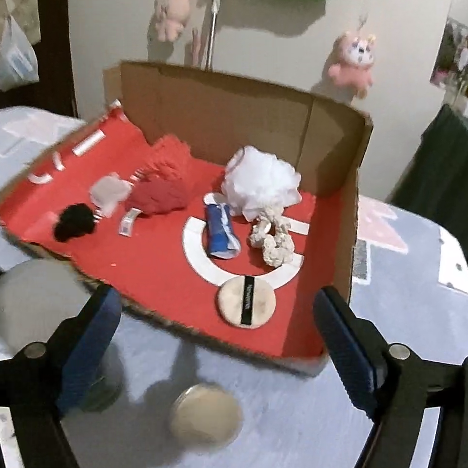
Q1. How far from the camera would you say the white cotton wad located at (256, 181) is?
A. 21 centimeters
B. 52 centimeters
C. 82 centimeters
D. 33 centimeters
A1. D.

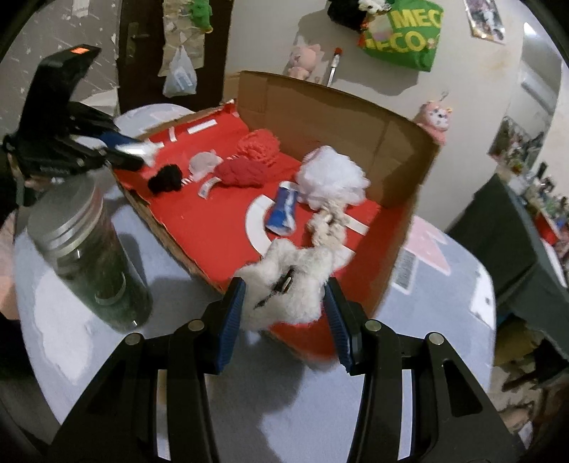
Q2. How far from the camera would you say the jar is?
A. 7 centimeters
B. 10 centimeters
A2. B.

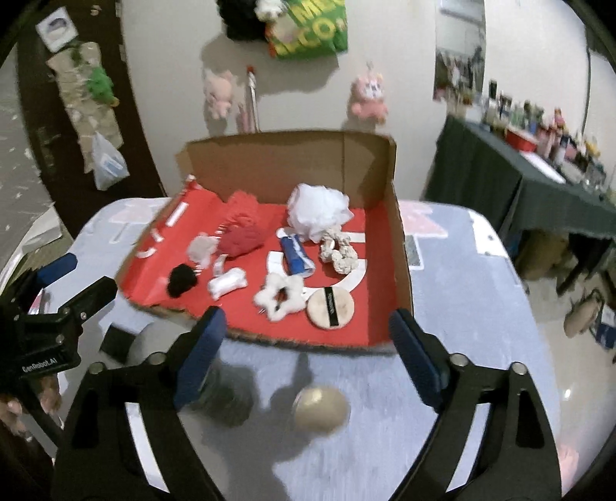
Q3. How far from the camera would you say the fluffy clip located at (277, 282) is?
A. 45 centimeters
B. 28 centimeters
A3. B.

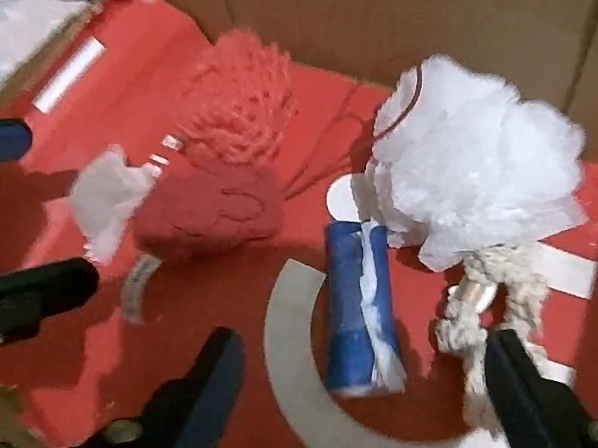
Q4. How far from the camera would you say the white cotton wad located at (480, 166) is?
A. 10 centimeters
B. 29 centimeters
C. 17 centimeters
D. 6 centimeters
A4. C.

